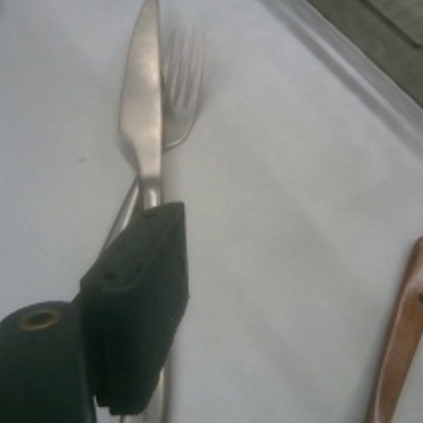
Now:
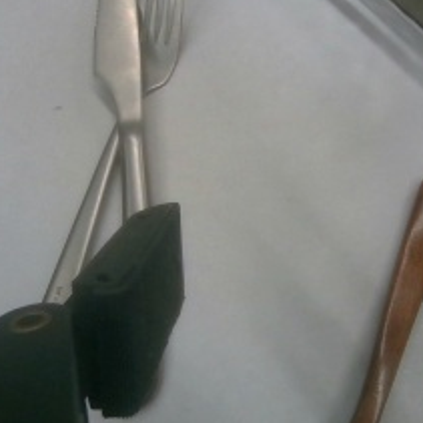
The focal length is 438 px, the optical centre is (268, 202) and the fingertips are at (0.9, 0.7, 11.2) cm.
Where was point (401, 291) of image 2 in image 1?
[396, 344]
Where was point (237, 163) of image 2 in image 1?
[246, 218]
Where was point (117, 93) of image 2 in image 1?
[138, 149]
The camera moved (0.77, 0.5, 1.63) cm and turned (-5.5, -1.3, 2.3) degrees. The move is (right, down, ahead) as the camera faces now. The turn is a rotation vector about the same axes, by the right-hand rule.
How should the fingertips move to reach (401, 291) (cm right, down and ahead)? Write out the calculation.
In image 1: (396, 344)
Lens distortion: small
Without the rotation = (396, 344) rotated by (5.5, 1.3, -2.3) degrees = (408, 294)
Disparity in x = 408 − 401 = 7 px, too small to triangulate
Estimated depth ≈ 16.5 cm
Right of the camera = (x − centre x) × depth / focal length = (401 − 268) × 16.5 / 438 = 5.0 cm
Down from the camera = (y − centre y) × depth / focal length = (291 − 202) × 16.5 / 438 = 3.4 cm
Offset = (right, down, depth) − fingertips = (5.0, 3.4, 16.5) − (0.9, 0.7, 11.2) = (4.1, 2.7, 5.3) cm
If I closed now, would that point be between the fingertips? no
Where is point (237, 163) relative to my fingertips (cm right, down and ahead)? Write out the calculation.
In image 1: (246, 218)
Lens distortion: small
Without the rotation = (246, 218) rotated by (5.5, 1.3, -2.3) degrees = (256, 177)
Disparity in x = 256 − 237 = 19 px
Pixels from centre = 256 − 268 = -12 px
Depth = (focal length × move right − pixels from centre × move ahead) / disparity = (438 × 0.77 − (-12) × 1.63) / 19 = (337.26 − (-19.56)) / 19 = 356.82 / 19 = 18.8 cm
Right of the camera = (x − centre x) × depth / focal length = (237 − 268) × 18.8 / 438 = -1.3 cm
Down from the camera = (y − centre y) × depth / focal length = (163 − 202) × 18.8 / 438 = -1.7 cm
Offset = (right, down, depth) − fingertips = (-1.3, -1.7, 18.8) − (0.9, 0.7, 11.2) = (-2.2, -2.4, 7.6) cm
If I closed now, would that point be between the fingertips? no
